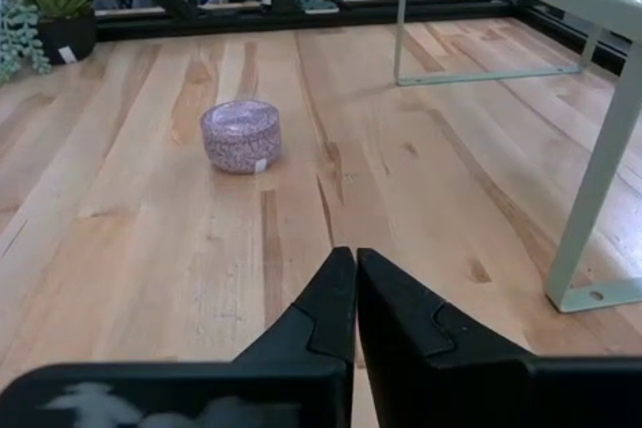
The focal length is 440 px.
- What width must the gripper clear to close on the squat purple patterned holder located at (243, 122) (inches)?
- about 2.3 in
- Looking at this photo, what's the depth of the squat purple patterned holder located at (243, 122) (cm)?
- about 33.4 cm
